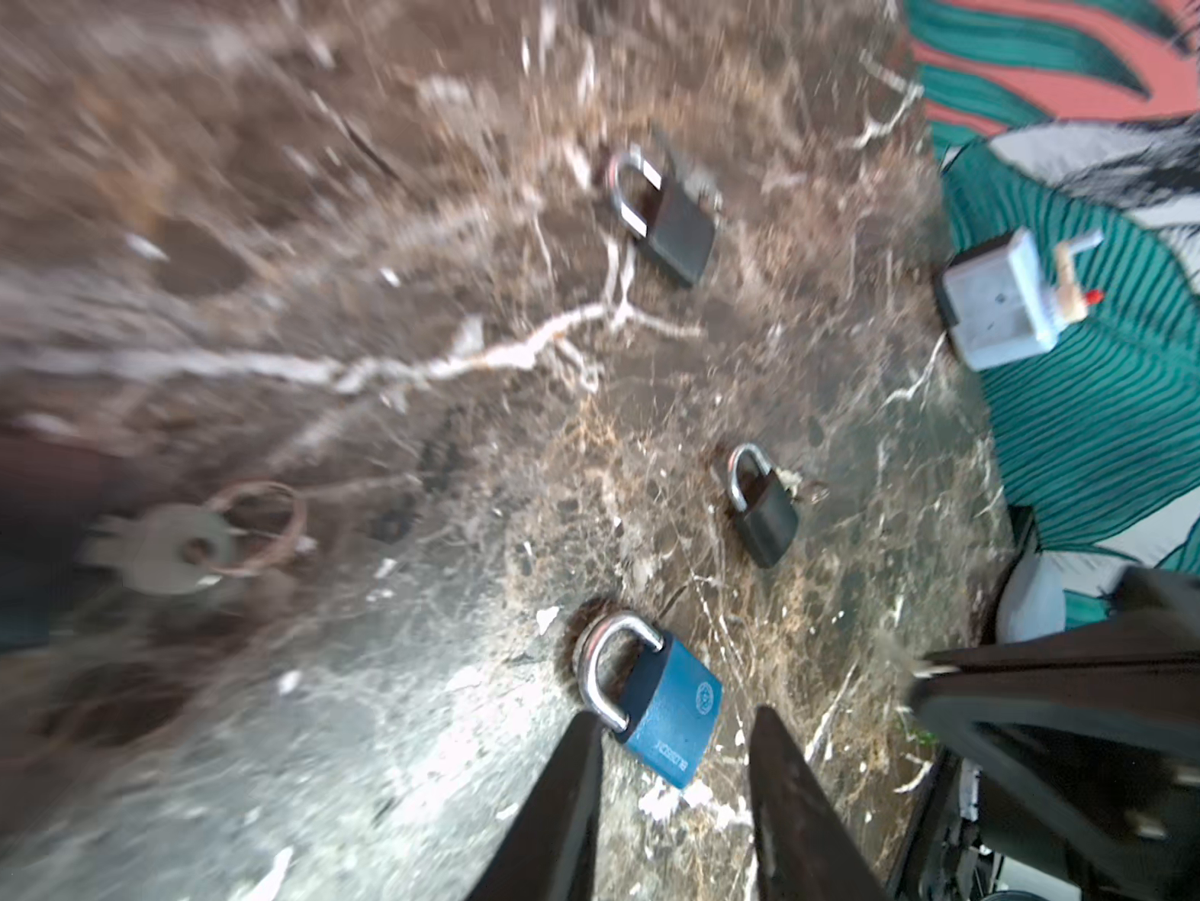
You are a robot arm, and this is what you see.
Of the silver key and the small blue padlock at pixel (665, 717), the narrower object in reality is the silver key.
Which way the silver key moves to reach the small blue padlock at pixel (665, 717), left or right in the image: right.
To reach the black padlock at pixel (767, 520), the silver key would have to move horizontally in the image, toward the right.
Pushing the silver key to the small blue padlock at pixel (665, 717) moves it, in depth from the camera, farther
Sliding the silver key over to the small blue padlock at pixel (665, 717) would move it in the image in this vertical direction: down.
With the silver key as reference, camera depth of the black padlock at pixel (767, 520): farther.
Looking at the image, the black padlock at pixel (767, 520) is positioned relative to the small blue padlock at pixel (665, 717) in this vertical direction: up.
